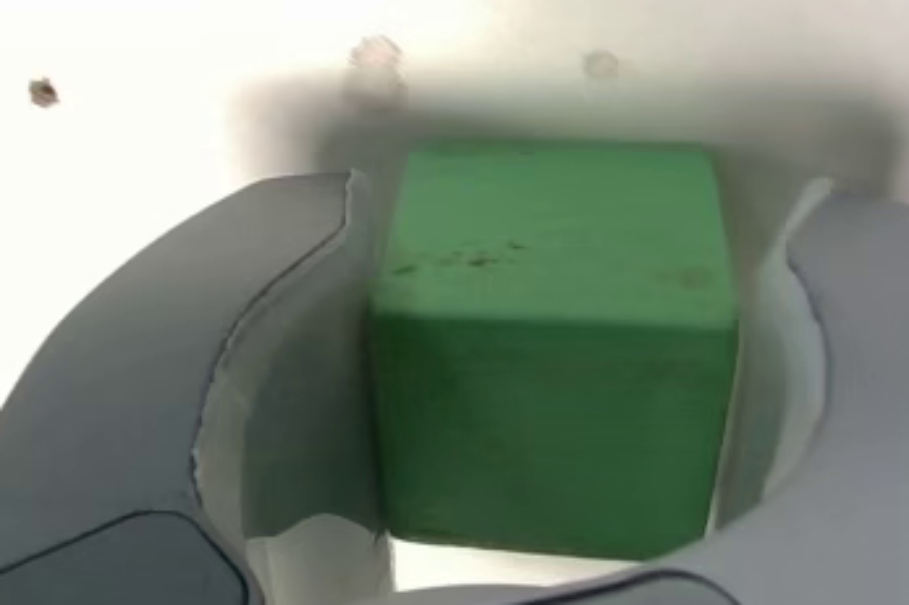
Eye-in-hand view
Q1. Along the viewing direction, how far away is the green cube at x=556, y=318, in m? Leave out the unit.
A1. 0.111

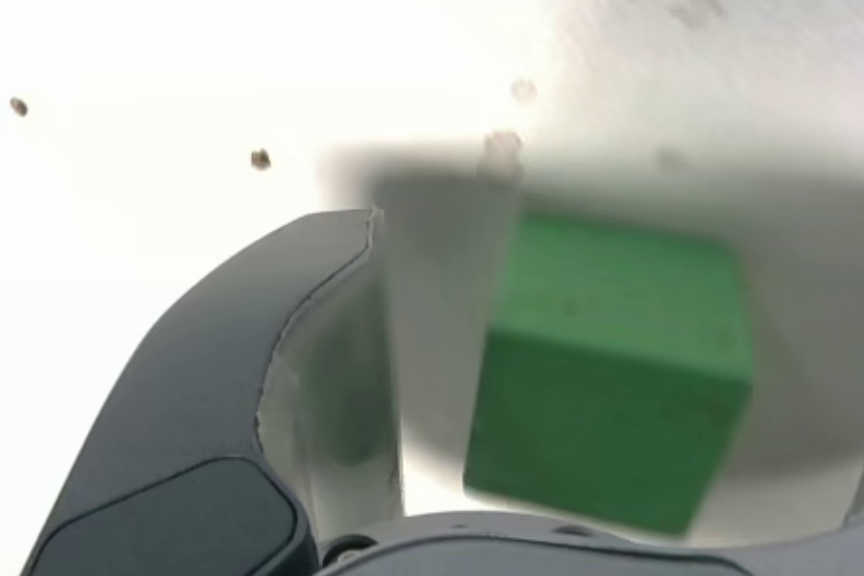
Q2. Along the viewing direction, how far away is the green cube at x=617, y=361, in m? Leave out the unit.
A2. 0.112

